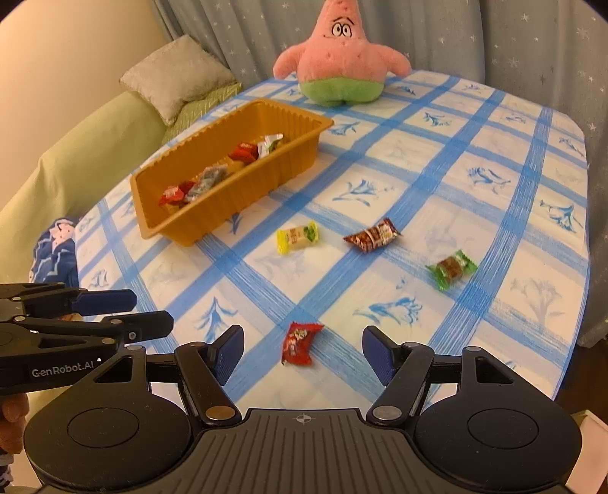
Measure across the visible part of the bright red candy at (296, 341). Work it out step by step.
True size ≈ 2.3 cm
Edges: (284, 338), (311, 346)
Size in the image = √((311 - 284)² + (346 - 338)²) = 28 px
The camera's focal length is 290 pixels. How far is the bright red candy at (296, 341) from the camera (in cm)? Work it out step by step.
Depth = focal length × true size / size in the image = 290 × 2.3 / 28 = 23.8 cm
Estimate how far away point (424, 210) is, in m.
0.287
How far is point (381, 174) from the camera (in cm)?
33.7
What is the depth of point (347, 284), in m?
0.258
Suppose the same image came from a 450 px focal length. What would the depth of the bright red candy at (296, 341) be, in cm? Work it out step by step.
Depth = focal length × true size / size in the image = 450 × 2.3 / 28 = 37.0 cm
